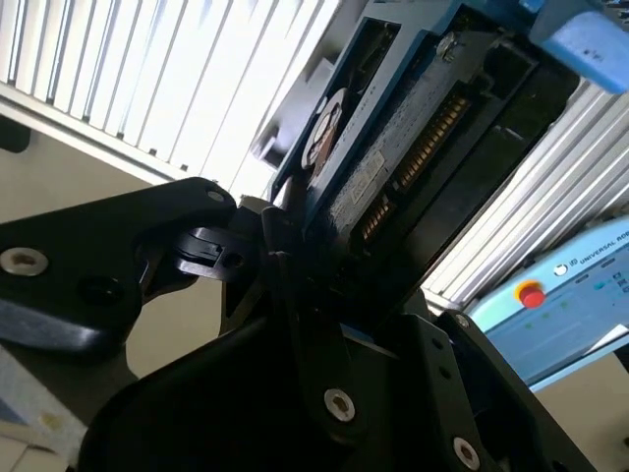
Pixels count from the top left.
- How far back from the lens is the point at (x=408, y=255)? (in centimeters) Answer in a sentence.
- The point at (x=408, y=255) lies at roughly 9.7 cm from the camera.
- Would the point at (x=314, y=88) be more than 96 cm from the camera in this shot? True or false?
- False.
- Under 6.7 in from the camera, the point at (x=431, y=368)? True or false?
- True.
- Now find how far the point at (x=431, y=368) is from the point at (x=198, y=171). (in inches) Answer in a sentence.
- Measured point to point, the point at (x=198, y=171) and the point at (x=431, y=368) are 17.5 in apart.
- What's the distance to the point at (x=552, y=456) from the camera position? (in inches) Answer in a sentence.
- The point at (x=552, y=456) sits 3.1 in from the camera.
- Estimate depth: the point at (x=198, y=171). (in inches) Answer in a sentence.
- In this image, the depth of the point at (x=198, y=171) is roughly 18.8 in.
